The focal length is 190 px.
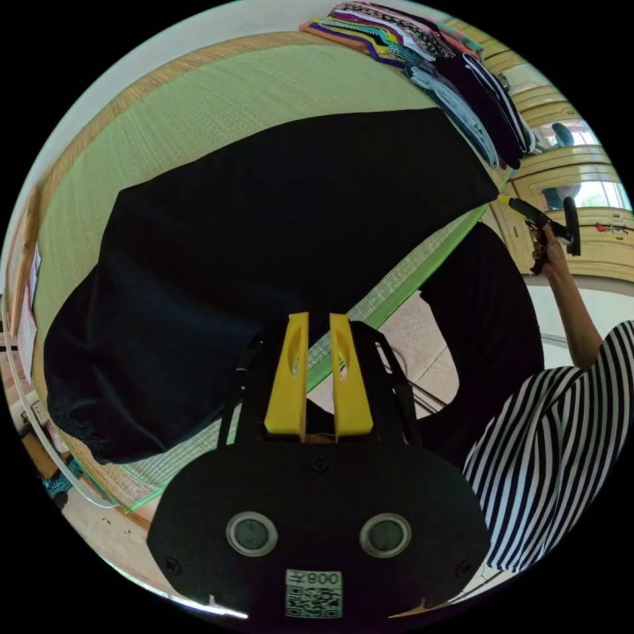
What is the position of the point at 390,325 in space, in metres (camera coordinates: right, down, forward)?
(0.389, 0.009, 0.990)

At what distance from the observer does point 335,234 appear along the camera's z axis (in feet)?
0.751

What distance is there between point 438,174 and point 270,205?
0.344 meters

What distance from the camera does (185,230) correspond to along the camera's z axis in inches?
7.28

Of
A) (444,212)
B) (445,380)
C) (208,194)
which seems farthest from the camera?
(445,380)

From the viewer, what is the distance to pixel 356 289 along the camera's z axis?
0.243m

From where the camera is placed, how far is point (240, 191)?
0.644ft

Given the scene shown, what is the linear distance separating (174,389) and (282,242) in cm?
23.4

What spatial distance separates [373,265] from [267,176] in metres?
0.194

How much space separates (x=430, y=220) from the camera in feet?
0.880

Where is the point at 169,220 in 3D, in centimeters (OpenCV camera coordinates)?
(-20.4, -13.8, 17.7)

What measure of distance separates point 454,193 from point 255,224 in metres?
0.403

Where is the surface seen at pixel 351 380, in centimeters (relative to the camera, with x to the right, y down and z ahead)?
(1.4, 2.5, 7.9)

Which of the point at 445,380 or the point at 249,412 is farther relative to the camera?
the point at 445,380

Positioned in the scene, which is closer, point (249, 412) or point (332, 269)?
point (249, 412)

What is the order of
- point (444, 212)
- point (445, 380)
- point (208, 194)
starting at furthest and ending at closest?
point (445, 380)
point (444, 212)
point (208, 194)

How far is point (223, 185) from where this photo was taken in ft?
0.622

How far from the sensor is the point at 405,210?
25.3 cm

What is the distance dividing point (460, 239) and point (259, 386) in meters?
0.418

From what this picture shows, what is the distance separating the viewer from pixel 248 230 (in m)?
0.204

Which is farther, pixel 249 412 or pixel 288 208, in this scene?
pixel 288 208

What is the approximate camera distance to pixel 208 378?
0.198 metres

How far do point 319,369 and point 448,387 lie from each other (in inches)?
55.85
